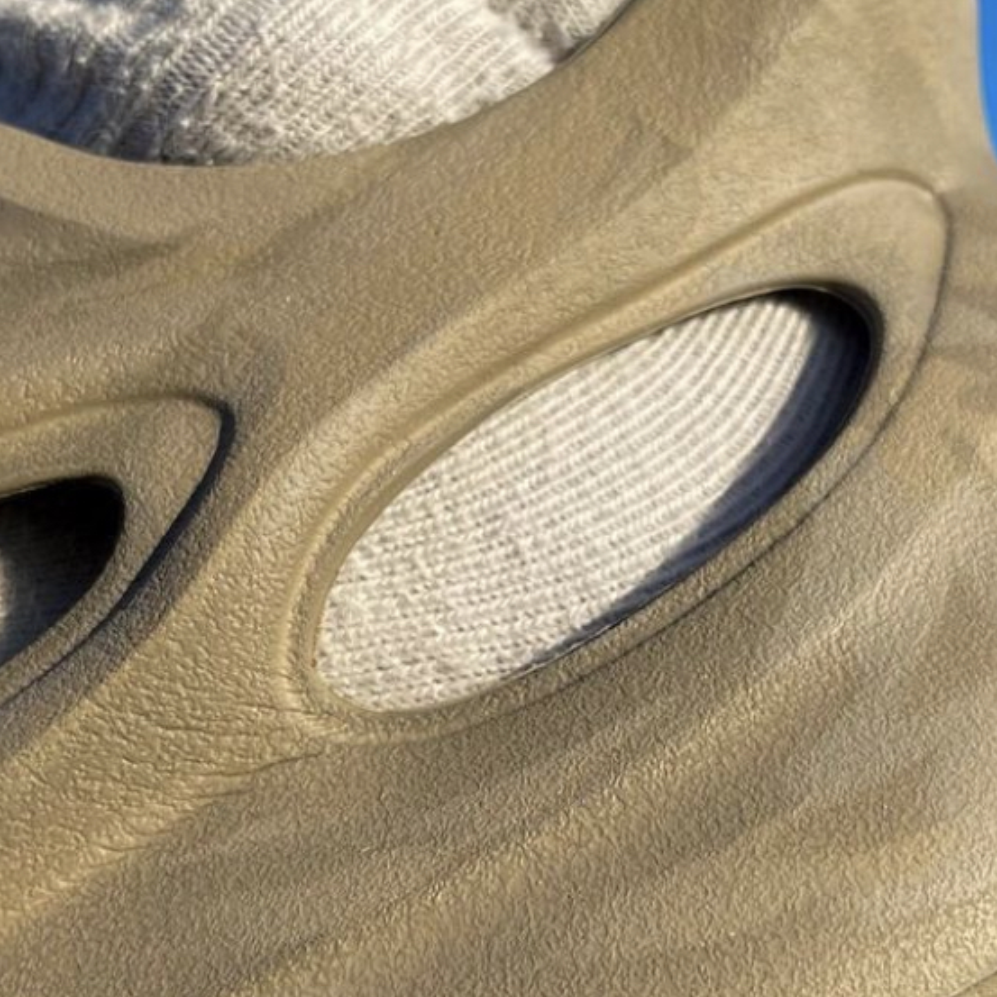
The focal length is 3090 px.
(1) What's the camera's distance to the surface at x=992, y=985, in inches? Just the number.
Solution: 8.9
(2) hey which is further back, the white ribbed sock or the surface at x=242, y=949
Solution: white ribbed sock
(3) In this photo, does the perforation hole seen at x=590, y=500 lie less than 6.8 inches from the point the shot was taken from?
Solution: nope
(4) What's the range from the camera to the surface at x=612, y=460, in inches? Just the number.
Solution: 10.2
